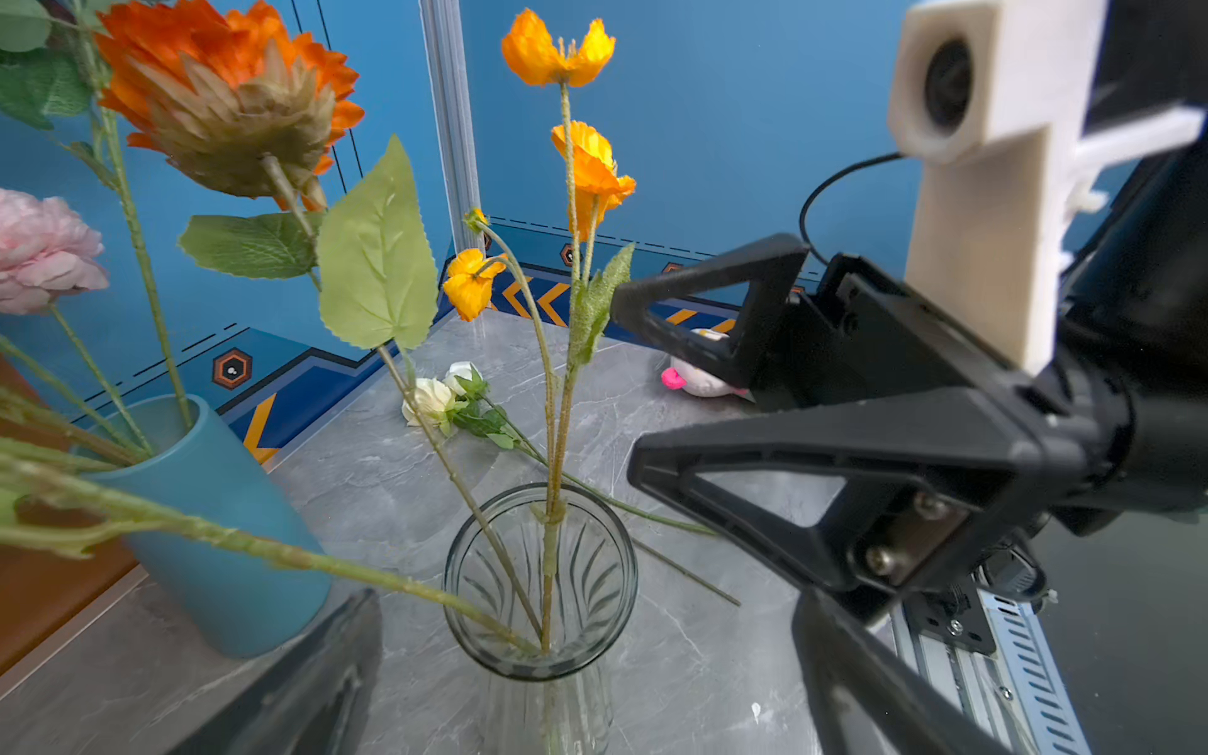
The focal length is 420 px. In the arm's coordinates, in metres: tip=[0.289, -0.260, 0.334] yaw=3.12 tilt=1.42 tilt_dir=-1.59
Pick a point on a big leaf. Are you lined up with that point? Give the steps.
Big leaf: pixel (375, 253)
Spot straight below the gripper: below the picture
Gap right in the picture ≈ -0.101 m
Gap up in the picture ≈ 0.152 m
Picture right, in the arm's axes = (cos(yaw), sin(yaw)) = (cos(3.12), sin(3.12)) = (-1.000, 0.022)
Picture up, in the arm's axes = (-sin(yaw), cos(yaw)) = (-0.022, -1.000)
Move = gap right · picture right + gap up · picture up = -0.101 · (-1.000, 0.022) + 0.152 · (-0.022, -1.000) = (0.098, -0.154) m
Goal = tip + move = (0.289, -0.260) + (0.098, -0.154) = (0.387, -0.414) m
Length of the move = √(0.098² + (-0.154)²) = 0.183 m
Lined up (within 0.02 m)? 0.183 ≥ 0.02, so no
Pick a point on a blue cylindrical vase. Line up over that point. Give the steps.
Blue cylindrical vase: pixel (249, 604)
Spot straight below the gripper: below the picture
Gap right in the picture ≈ -0.262 m
Gap up in the picture ≈ 0.129 m
Picture right, in the arm's axes = (cos(yaw), sin(yaw)) = (cos(3.12), sin(3.12)) = (-1.000, 0.022)
Picture up, in the arm's axes = (-sin(yaw), cos(yaw)) = (-0.022, -1.000)
Move = gap right · picture right + gap up · picture up = -0.262 · (-1.000, 0.022) + 0.129 · (-0.022, -1.000) = (0.259, -0.135) m
Goal = tip + move = (0.289, -0.260) + (0.259, -0.135) = (0.548, -0.395) m
Length of the move = √(0.259² + (-0.135)²) = 0.292 m
Lined up before moving (within 0.02 m)? 0.292 ≥ 0.02, so no
